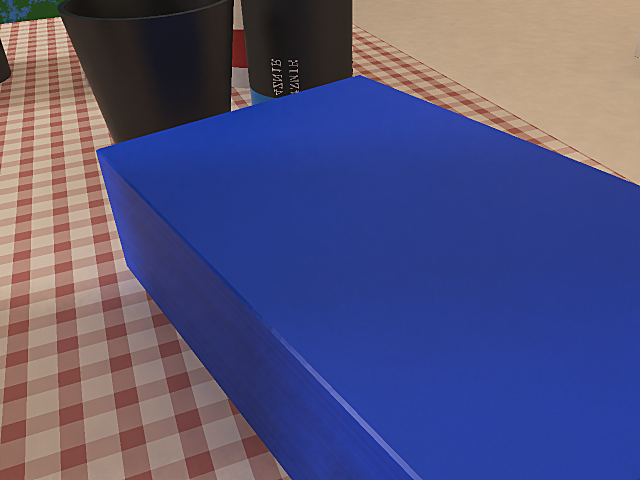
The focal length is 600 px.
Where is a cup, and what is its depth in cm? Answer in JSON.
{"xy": [153, 60], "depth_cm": 27.2}
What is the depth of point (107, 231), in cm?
28.0
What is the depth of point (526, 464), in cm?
10.7
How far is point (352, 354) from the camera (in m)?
0.131
